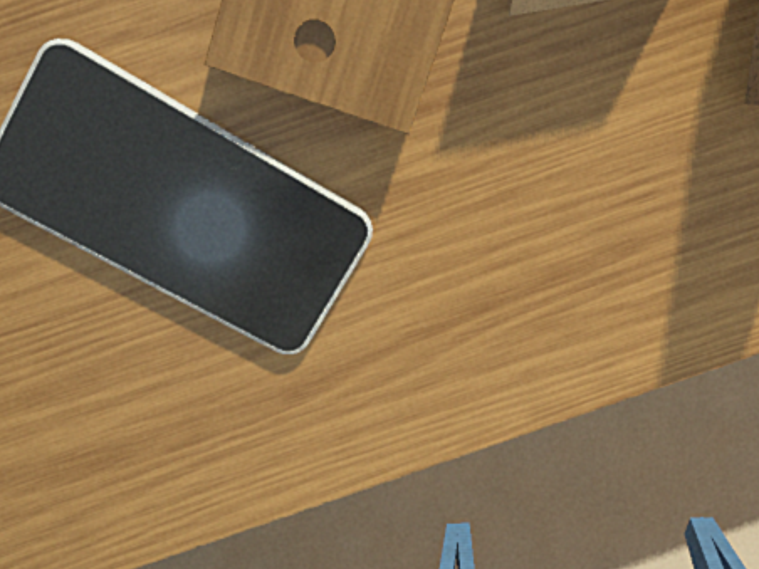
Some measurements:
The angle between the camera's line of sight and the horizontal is 75 deg.
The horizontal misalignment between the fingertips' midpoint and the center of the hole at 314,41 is 77mm.
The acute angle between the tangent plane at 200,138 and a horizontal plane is 0 deg.
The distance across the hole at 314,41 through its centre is 16mm.
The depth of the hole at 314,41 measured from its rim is 6mm.
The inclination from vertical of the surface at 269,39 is 90 deg.
